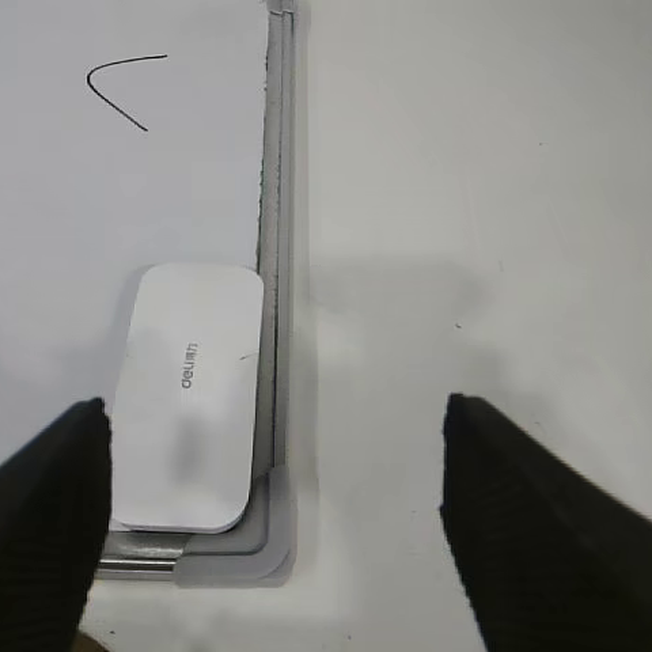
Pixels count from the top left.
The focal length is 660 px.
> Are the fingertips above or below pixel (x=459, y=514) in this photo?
above
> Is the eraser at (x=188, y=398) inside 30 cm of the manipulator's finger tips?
yes
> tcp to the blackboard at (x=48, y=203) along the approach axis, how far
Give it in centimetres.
roughly 29.2 cm
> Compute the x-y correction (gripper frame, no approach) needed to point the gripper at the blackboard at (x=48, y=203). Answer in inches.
5.1 in to the left, 1.5 in down
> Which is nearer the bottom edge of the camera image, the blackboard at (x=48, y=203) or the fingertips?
the fingertips
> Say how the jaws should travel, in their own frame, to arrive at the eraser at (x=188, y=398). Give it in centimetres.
3.6 cm to the left, 8.7 cm down, 15.1 cm forward
